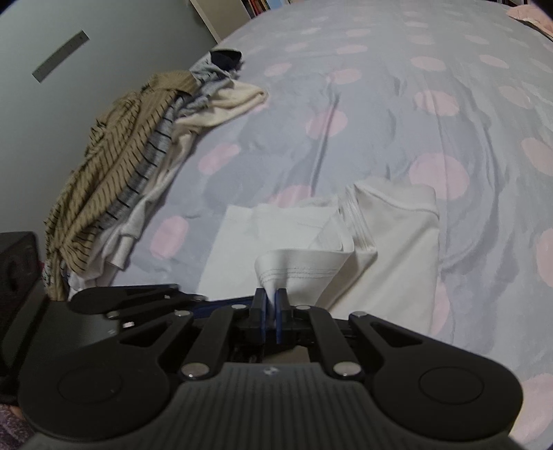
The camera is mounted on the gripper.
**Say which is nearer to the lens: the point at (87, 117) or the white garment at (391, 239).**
the white garment at (391, 239)

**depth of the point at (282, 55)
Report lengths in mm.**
554 millimeters

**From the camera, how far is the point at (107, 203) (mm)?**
335 millimeters

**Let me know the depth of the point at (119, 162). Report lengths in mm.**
371 millimeters

